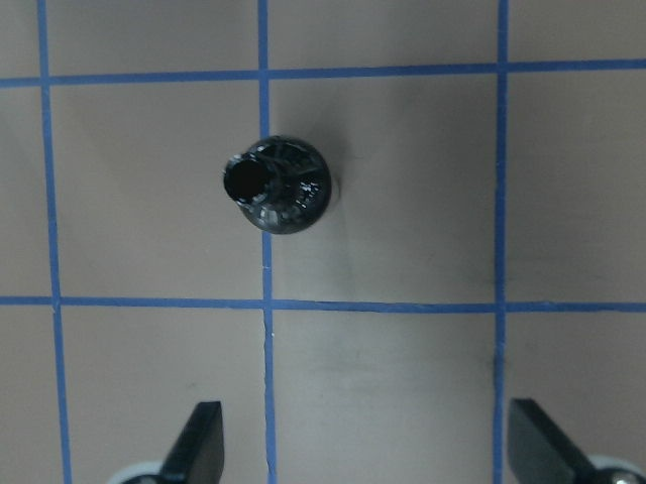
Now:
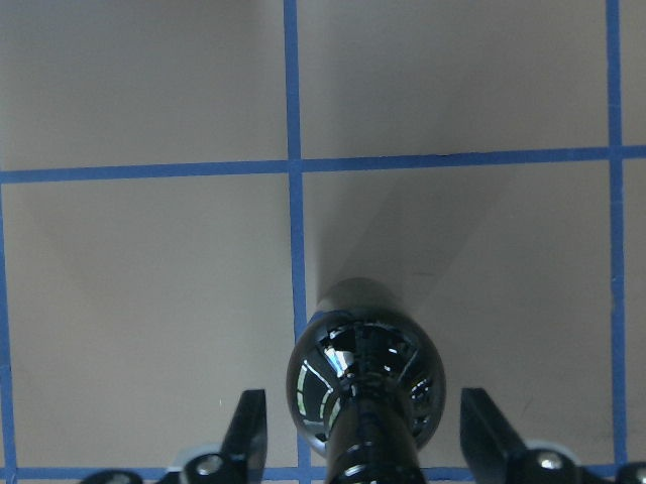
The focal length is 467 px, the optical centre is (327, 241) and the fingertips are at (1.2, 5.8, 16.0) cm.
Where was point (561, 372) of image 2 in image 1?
[456, 232]
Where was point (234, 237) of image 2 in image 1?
[218, 127]
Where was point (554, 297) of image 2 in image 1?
[453, 176]
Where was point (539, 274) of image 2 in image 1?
[442, 158]
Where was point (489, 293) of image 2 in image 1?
[404, 173]
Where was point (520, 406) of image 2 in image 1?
[426, 257]
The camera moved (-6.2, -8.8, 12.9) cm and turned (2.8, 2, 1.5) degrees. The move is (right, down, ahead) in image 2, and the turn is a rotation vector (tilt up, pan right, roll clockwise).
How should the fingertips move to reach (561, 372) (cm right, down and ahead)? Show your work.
In image 1: (456, 232)
Lens distortion: small
Corrected for the turn = (456, 232) rotated by (-2.8, -2, -1.5) degrees = (439, 252)
Shift in x = 439 − 561 = -122 px
Pixels from centre = 439 − 327 = 112 px
Depth = (focal length × move right − pixels from centre × move ahead) / shift = (467 × (-6.2) − 112 × 12.9) / (-122) = (-2895.4 − 1444.8) / (-122) = -4340.2 / (-122) = 35.6 cm
Right of the camera = (x − centre x) × depth / focal length = (561 − 327) × 35.6 / 467 = 17.8 cm
Down from the camera = (y − centre y) × depth / focal length = (372 − 241) × 35.6 / 467 = 10.0 cm
Offset = (right, down, depth) − fingertips = (17.8, 10.0, 35.6) − (1.2, 5.8, 16.0) = (16.6, 4.2, 19.6) cm
Would the fingertips close on that exact spot? no
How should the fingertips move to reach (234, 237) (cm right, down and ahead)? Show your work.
In image 1: (218, 127)
Lens distortion: small
Corrected for the turn = (218, 127) rotated by (-2.8, -2, -1.5) degrees = (199, 153)
Shift in y = 153 − 237 = -84 px
Pixels from centre = 153 − 241 = -88 px
Depth = (focal length × move down − pixels from centre × move ahead) / shift = (467 × (-8.8) − (-88) × 12.9) / (-84) = (-4109.6 − (-1135.2)) / (-84) = -2974.4 / (-84) = 35.4 cm
Right of the camera = (x − centre x) × depth / focal length = (234 − 327) × 35.4 / 467 = -7.0 cm
Down from the camera = (y − centre y) × depth / focal length = (237 − 241) × 35.4 / 467 = -0.3 cm
Offset = (right, down, depth) − fingertips = (-7.0, -0.3, 35.4) − (1.2, 5.8, 16.0) = (-8.2, -6.1, 19.4) cm
Would the fingertips close on that exact spot? no
